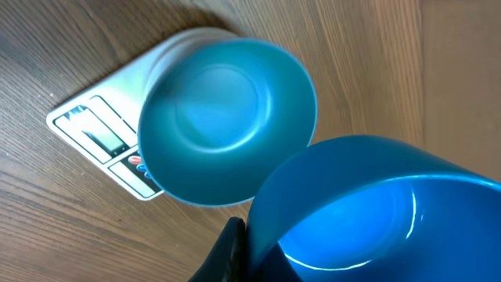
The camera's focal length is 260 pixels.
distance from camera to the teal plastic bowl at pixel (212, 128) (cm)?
29.8
